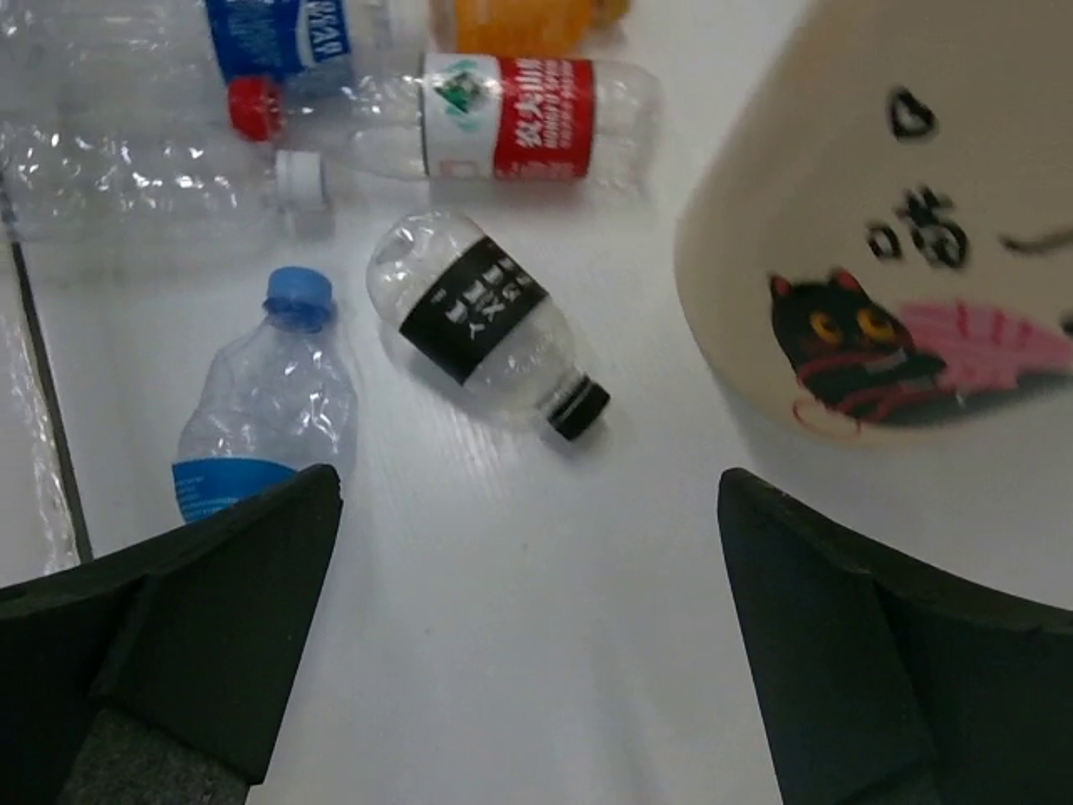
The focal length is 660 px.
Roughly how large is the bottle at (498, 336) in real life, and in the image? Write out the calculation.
True span ≈ 14.2 cm
Endpoints: (388, 233), (591, 423)
Apparent span = √((591 − 388)² + (423 − 233)²) = 278 px
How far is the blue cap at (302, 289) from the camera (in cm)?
34.1
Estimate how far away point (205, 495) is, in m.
0.27
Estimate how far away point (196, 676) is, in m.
0.09
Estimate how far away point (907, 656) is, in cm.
6.9
